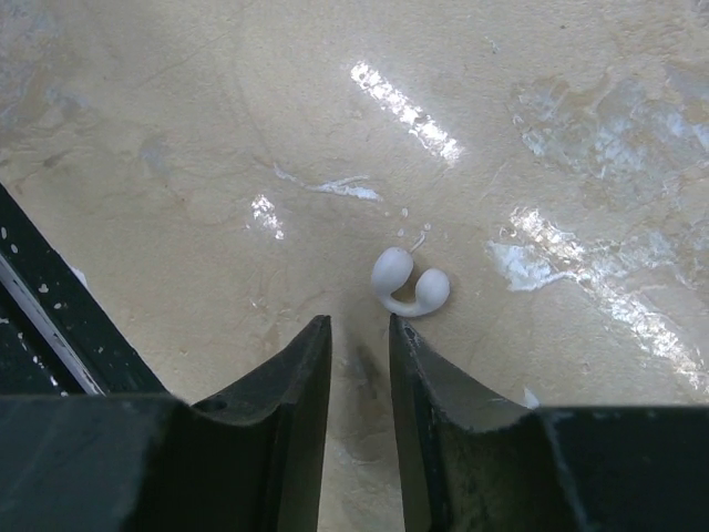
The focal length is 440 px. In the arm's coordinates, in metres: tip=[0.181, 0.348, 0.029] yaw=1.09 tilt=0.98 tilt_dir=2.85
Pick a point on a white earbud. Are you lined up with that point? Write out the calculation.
White earbud: at (392, 270)
Going straight down, the gripper lands at: (371, 323)
Gap right in the image: about 0.010 m
Gap up in the image: about 0.019 m
Image right, in the arm's axes = (cos(yaw), sin(yaw)) = (cos(1.09), sin(1.09)) = (0.462, 0.887)
Image up, in the arm's axes = (-sin(yaw), cos(yaw)) = (-0.887, 0.462)
Move = gap right * image right + gap up * image up = 0.010 * (0.462, 0.887) + 0.019 * (-0.887, 0.462) = (-0.012, 0.018) m
New position = tip + move = (0.181, 0.348) + (-0.012, 0.018) = (0.169, 0.366) m
Length of the move = sqrt((-0.012)^2 + 0.018^2) = 0.022 m
Lined up (within 0.02 m)? 0.022 >= 0.02, so no
